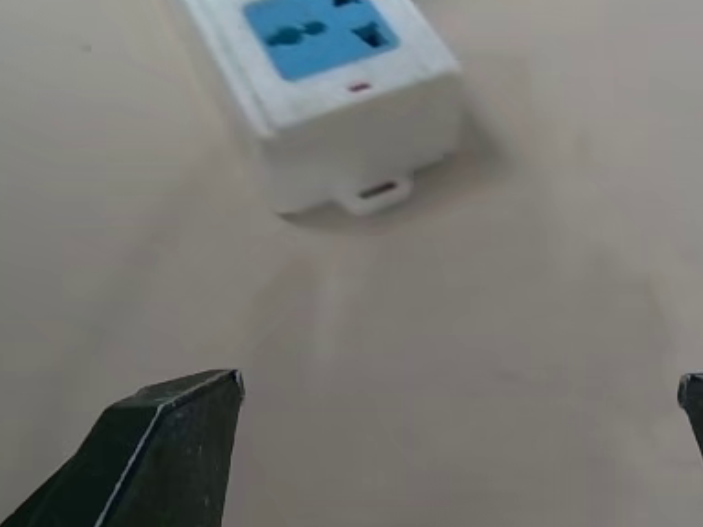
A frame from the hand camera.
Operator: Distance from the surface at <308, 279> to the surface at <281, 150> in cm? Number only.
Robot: 3.4
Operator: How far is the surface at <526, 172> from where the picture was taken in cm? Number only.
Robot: 21.3
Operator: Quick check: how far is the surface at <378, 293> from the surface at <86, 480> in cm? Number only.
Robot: 12.8
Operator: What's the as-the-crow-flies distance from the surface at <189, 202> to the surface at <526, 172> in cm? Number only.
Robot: 9.8
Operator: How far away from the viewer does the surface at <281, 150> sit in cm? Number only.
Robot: 18.4
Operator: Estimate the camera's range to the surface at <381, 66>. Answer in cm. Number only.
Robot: 18.9
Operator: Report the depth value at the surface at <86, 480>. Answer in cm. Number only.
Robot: 6.7
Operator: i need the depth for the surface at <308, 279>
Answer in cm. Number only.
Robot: 19.4
